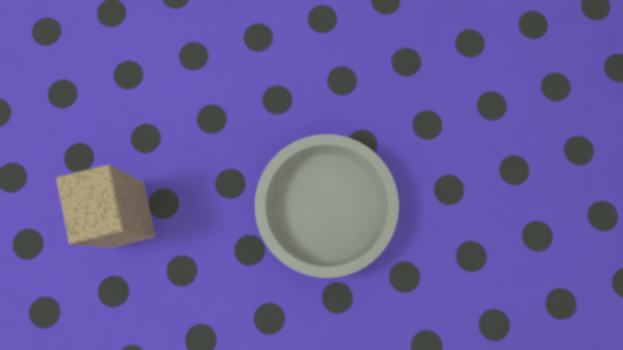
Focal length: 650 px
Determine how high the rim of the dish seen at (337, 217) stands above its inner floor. about 1.6 cm
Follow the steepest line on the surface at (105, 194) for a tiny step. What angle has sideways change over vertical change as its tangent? about 90 degrees
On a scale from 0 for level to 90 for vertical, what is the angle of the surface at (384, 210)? about 80 degrees
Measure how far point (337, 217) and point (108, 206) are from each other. about 11.2 cm
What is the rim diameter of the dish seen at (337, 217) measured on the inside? about 5.9 cm
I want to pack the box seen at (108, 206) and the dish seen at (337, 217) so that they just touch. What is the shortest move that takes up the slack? about 5.2 cm
